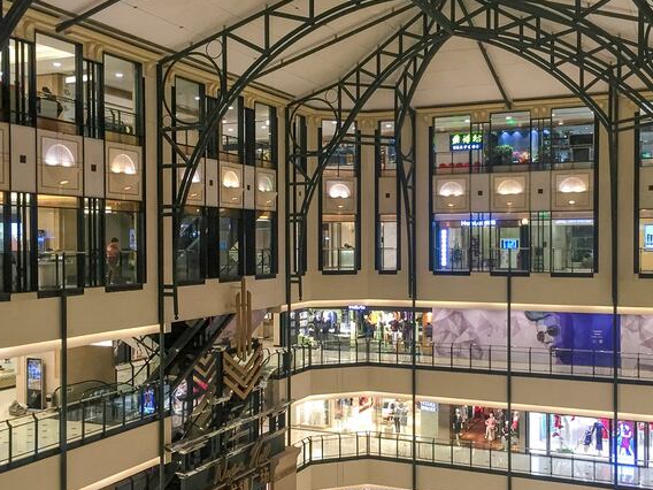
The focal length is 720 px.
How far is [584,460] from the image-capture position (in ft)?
80.9

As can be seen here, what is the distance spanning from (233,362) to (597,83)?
608 inches

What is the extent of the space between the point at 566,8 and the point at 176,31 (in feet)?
31.4

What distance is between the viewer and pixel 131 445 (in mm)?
18569

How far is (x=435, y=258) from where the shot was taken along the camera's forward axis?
93.0ft

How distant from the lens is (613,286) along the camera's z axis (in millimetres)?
24951

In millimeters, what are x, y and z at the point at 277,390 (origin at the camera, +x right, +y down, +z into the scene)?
(-1744, 5205, 25773)

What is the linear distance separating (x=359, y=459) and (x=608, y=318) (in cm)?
1136

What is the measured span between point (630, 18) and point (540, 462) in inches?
619

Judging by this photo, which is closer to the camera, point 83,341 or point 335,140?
point 83,341

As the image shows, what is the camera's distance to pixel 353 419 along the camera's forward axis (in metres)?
30.9

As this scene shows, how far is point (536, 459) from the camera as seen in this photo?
83.3 feet

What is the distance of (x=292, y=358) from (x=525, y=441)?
1003 centimetres

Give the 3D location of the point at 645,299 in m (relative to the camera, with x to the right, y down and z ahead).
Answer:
(11.01, 1.88, 24.60)

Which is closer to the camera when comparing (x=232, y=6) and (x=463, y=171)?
(x=232, y=6)

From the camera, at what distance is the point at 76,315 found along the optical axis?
17196 mm

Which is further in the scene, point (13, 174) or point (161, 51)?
point (161, 51)

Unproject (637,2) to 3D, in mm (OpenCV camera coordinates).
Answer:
(4785, -3723, 10972)

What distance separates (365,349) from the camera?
2826 centimetres

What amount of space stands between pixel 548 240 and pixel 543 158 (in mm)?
3083

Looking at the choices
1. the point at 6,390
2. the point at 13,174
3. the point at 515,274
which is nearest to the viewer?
the point at 13,174

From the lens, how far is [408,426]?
98.4ft

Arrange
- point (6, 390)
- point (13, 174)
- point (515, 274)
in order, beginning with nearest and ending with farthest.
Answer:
1. point (13, 174)
2. point (6, 390)
3. point (515, 274)
